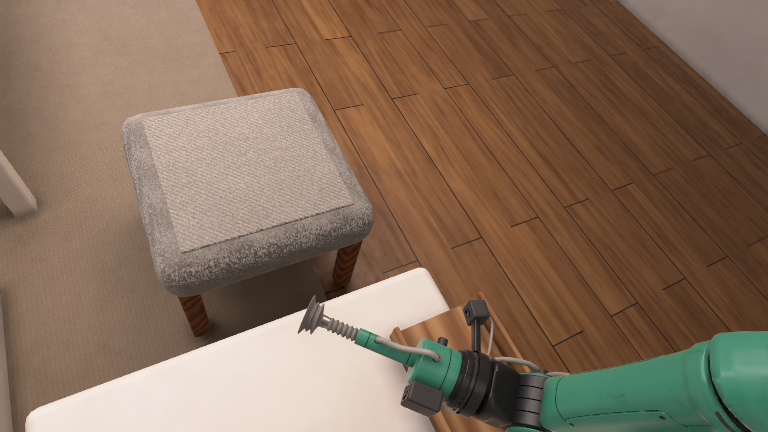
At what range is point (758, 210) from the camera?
2.111m

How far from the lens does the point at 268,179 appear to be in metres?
1.158

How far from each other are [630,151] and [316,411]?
6.792 feet

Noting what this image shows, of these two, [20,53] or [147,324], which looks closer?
[147,324]

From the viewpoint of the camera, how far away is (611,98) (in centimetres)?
237.3

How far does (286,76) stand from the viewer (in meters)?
1.995

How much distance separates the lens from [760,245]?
198.6cm

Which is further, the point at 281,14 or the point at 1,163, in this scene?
the point at 281,14

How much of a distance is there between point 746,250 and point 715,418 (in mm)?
2085

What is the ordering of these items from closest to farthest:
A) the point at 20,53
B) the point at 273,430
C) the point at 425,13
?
1. the point at 273,430
2. the point at 20,53
3. the point at 425,13

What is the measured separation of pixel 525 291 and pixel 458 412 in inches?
47.09

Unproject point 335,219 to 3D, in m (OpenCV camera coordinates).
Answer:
(-0.120, 0.009, 1.144)

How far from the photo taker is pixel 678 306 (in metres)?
1.720

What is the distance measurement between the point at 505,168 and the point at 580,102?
0.693 metres

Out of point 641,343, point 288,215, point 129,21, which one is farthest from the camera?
point 129,21

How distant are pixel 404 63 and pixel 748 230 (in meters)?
1.700

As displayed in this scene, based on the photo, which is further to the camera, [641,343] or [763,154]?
[763,154]

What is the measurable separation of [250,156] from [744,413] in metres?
1.093

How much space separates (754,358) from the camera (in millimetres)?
306

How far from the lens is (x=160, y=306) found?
1.345 metres

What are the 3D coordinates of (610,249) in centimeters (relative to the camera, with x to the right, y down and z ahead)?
(88.5, 13.1, 180.9)

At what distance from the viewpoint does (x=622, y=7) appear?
116.08 inches

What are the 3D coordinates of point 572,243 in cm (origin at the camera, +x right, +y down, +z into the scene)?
(72.8, 10.6, 178.9)
